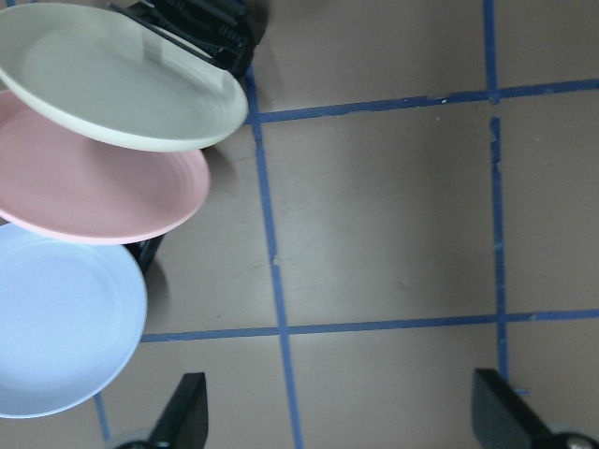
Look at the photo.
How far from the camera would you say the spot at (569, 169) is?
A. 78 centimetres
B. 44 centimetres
B.
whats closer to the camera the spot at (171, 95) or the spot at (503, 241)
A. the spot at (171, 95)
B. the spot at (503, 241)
A.
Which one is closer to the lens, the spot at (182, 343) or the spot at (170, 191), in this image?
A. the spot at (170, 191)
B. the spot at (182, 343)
A.
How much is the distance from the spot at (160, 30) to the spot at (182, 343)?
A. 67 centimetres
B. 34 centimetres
B.
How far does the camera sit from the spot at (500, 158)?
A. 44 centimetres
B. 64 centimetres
A.
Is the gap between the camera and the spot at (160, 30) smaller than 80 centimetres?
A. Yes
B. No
A.
